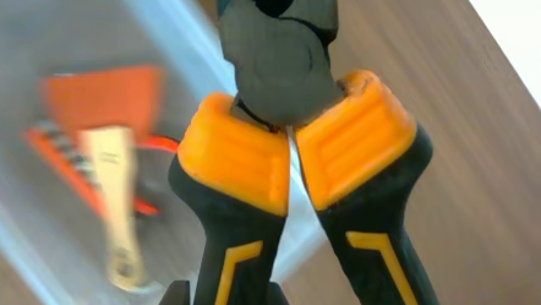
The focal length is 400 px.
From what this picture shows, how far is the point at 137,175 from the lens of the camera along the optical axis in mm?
340

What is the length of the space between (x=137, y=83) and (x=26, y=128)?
0.102 metres

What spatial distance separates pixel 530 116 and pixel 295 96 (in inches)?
19.28

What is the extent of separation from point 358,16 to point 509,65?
0.185 meters

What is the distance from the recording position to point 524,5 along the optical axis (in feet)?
1.386

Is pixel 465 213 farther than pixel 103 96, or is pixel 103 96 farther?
pixel 465 213

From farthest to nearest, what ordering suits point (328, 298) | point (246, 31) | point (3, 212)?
point (328, 298) → point (3, 212) → point (246, 31)

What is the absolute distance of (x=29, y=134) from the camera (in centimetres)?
31.6

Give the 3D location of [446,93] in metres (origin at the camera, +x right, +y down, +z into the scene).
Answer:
(0.183, -0.062, 0.444)

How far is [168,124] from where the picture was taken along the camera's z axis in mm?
353

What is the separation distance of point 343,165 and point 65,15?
35.0 centimetres

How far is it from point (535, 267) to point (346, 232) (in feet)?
1.575

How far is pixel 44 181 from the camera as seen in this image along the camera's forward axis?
31.7 centimetres

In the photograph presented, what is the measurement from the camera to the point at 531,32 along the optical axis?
434 millimetres

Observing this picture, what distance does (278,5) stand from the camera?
71 millimetres

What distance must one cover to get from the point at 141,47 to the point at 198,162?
31.8 cm

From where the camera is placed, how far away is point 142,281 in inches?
13.15

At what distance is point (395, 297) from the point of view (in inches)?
3.03

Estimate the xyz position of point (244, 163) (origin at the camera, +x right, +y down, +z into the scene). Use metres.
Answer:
(-0.005, 0.002, 0.070)

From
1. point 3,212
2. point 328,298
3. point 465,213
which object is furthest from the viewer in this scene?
point 465,213

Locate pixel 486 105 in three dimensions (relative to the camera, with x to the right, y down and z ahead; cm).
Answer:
(23.0, -5.0, 45.7)

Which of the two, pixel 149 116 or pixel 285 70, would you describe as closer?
pixel 285 70
